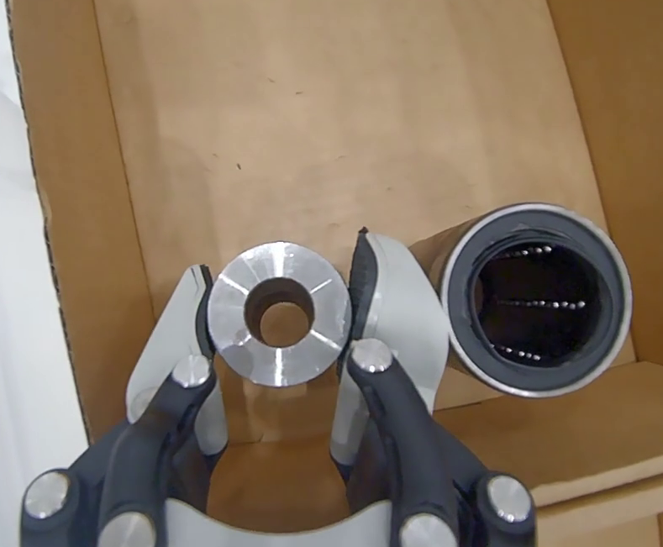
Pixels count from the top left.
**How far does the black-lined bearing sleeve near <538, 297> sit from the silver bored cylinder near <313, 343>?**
approx. 7.9 cm

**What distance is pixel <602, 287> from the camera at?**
approx. 11.2 cm

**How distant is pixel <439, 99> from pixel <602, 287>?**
approx. 10.7 cm

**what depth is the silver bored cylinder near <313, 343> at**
approx. 10.6 cm

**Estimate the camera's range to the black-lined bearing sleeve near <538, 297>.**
approx. 13.5 cm

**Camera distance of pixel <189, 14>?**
approx. 17.2 cm

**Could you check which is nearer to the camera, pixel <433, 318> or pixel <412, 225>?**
pixel <433, 318>

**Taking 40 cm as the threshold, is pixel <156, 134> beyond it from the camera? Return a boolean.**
false

